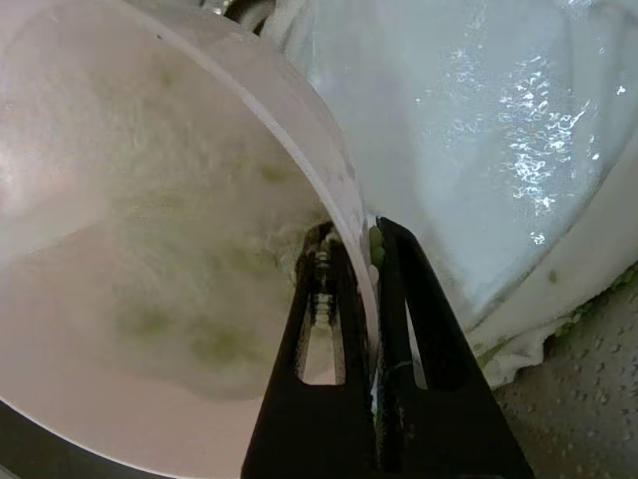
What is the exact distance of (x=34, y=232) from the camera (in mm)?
196

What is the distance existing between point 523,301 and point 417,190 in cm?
10.2

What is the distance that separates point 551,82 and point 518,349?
177mm

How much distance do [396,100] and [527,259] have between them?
132mm

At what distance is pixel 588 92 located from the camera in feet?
0.916

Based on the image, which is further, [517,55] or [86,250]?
[517,55]

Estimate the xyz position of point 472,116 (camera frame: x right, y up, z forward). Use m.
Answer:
(0.092, 0.074, 0.308)

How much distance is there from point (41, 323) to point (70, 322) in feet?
0.034

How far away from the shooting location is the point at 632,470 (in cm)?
22.3

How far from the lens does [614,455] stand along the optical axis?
23.8 centimetres

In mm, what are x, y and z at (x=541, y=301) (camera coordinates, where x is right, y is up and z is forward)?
(146, -41, 332)

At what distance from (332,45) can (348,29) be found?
0.014 m

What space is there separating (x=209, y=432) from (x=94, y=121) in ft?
0.381

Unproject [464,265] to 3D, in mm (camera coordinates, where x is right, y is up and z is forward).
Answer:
(100, -18, 349)

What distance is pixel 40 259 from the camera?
0.199 metres

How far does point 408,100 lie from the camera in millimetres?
316

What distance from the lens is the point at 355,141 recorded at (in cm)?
33.5

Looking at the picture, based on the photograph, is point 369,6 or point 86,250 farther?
point 369,6

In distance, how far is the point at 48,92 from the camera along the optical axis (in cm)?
16.7

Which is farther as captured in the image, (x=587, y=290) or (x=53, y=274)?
(x=587, y=290)

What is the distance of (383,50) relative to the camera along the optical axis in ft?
1.012
